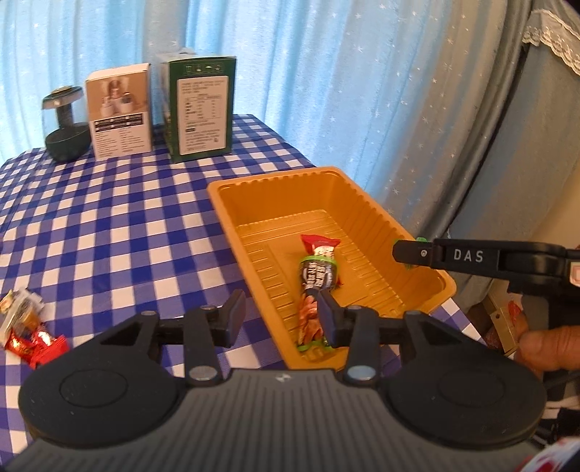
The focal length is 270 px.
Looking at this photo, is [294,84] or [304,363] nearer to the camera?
[304,363]

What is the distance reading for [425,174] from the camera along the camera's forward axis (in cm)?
108.2

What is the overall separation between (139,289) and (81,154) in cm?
43.0

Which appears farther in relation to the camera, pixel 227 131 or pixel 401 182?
pixel 401 182

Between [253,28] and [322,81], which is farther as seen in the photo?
[322,81]

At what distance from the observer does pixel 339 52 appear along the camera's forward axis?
27.60 inches

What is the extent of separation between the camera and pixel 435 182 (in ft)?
3.466

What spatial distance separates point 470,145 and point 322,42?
771 mm

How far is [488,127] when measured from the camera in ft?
2.737

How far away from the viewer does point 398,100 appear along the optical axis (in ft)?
2.858

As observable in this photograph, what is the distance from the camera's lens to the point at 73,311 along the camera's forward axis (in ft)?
0.781

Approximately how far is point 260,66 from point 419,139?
733 millimetres

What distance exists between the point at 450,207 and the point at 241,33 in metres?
1.125

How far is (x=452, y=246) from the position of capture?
0.131 metres

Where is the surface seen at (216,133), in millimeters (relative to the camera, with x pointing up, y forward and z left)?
(189, 500, 130)

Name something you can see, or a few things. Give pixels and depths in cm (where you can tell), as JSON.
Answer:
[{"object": "green box", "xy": [199, 108], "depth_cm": 44.9}, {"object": "long snack pouch", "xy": [315, 286]}, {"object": "red-wrapped snack", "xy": [319, 241], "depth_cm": 33.3}, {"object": "dark jar", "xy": [65, 127], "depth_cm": 44.2}, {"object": "white box", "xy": [120, 112], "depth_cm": 44.3}, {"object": "orange plastic tray", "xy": [369, 203], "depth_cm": 36.9}]

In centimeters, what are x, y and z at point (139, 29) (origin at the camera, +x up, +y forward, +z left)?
(60.6, 56.9, 43.6)

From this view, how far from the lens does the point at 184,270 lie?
0.317m
